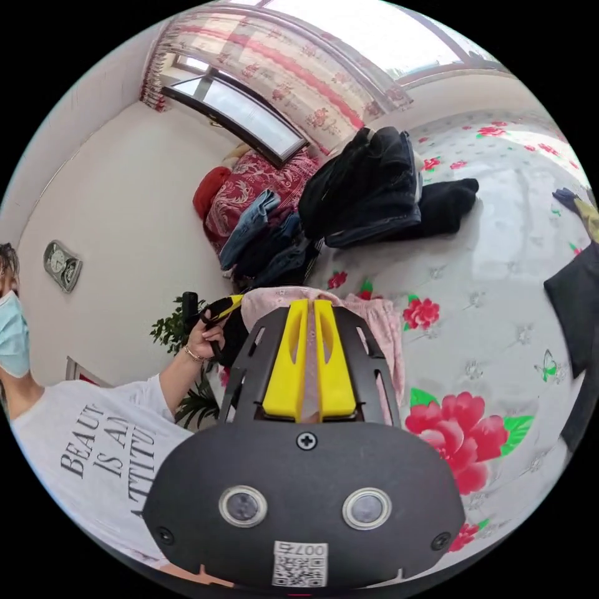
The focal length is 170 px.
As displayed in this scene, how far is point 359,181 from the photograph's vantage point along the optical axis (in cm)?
34.3

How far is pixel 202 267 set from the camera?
51.68 inches

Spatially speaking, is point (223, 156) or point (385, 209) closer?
point (385, 209)

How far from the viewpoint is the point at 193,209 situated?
121.4 centimetres

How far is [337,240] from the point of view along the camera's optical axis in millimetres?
585

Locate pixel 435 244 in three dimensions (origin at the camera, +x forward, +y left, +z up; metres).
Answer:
(0.370, -0.359, 0.162)

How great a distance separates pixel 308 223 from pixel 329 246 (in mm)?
164

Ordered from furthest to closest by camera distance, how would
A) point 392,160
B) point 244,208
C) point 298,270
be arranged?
point 244,208 → point 298,270 → point 392,160

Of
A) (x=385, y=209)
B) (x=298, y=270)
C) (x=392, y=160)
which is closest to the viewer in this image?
(x=392, y=160)

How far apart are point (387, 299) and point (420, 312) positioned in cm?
9.8

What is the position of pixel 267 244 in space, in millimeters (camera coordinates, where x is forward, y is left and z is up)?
(674, 134, 244)

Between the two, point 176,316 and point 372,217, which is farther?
point 176,316

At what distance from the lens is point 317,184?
0.46 metres

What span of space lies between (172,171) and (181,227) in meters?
0.58

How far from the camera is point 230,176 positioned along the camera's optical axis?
101.8 cm

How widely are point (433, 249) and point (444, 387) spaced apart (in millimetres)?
340

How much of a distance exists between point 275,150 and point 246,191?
0.49 metres

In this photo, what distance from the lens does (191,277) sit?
125.9cm

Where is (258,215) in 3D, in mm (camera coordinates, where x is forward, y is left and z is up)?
(583, 159, 330)

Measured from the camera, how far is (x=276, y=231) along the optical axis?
644 millimetres

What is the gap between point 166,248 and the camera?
3.646 feet

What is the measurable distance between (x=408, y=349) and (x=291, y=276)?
0.54 meters

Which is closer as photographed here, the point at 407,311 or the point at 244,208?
the point at 407,311
